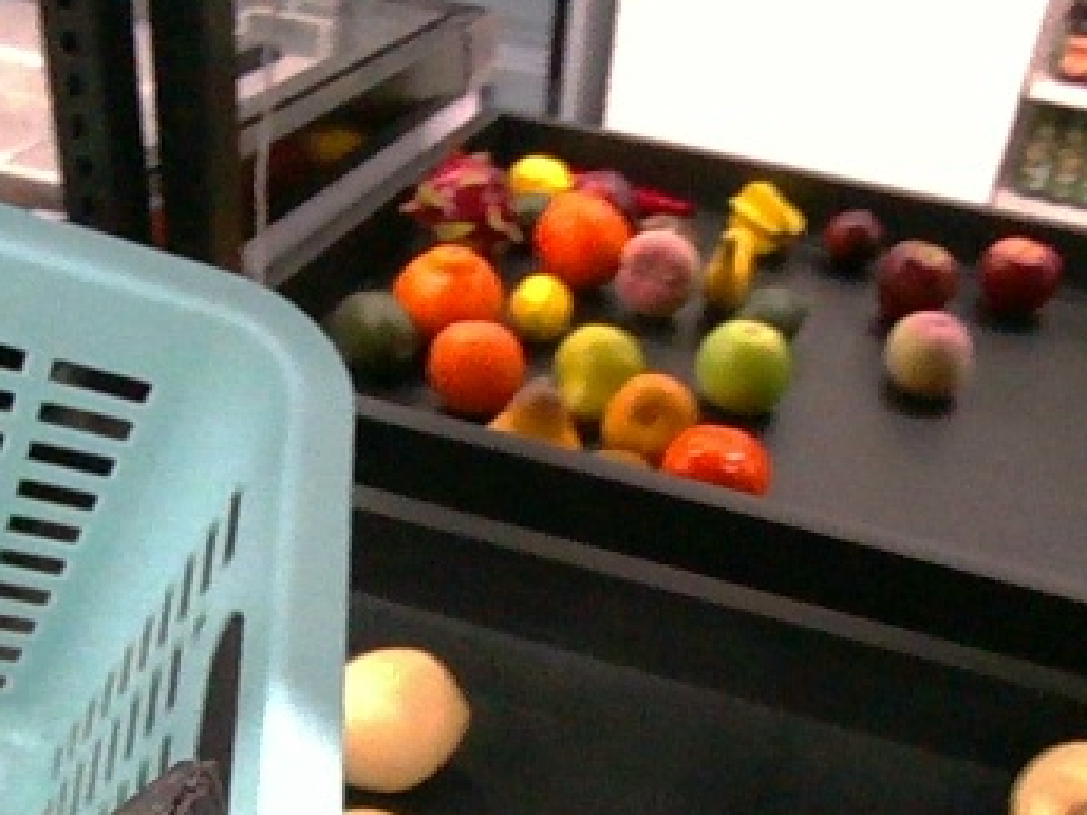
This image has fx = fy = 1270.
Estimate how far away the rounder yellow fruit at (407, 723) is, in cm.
70.8
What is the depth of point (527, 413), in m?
1.004
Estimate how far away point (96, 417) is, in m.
0.333
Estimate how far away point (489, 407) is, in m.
1.086
